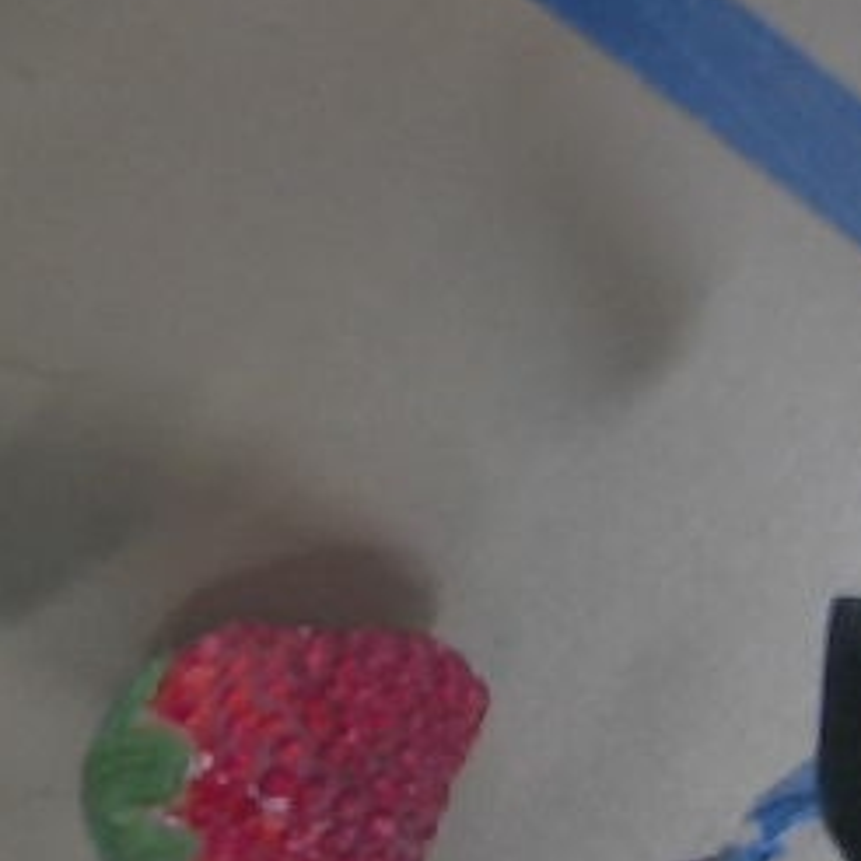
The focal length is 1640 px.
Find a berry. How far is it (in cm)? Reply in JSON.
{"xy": [285, 799], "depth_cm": 14.3}
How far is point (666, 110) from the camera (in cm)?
13.7
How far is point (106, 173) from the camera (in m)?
0.138
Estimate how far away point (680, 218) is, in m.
0.142
